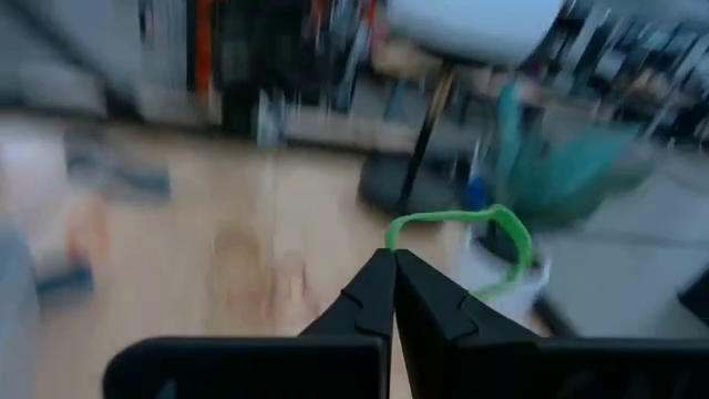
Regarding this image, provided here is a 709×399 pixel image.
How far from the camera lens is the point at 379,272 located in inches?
3.44

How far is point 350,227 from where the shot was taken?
0.48m

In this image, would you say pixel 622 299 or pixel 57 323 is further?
pixel 622 299

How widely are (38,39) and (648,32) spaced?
225.58 inches

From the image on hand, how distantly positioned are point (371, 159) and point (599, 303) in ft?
6.12

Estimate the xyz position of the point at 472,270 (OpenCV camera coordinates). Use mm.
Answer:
(121, 72, 374)

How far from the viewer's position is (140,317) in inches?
11.82

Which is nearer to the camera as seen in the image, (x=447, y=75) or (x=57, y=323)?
(x=57, y=323)

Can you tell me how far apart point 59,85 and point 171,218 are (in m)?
0.38

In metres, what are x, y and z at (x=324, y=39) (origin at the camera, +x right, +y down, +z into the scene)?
(-0.040, -0.202, 0.443)

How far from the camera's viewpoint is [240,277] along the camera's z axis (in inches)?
14.30

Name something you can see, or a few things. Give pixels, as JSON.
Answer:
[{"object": "green rubber band", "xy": [471, 239]}]

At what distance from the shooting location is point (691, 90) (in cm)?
448.7

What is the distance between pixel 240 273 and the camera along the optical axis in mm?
369

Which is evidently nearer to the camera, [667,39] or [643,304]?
[643,304]

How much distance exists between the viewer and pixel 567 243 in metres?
2.34

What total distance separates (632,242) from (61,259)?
3213mm

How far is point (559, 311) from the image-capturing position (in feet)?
1.33
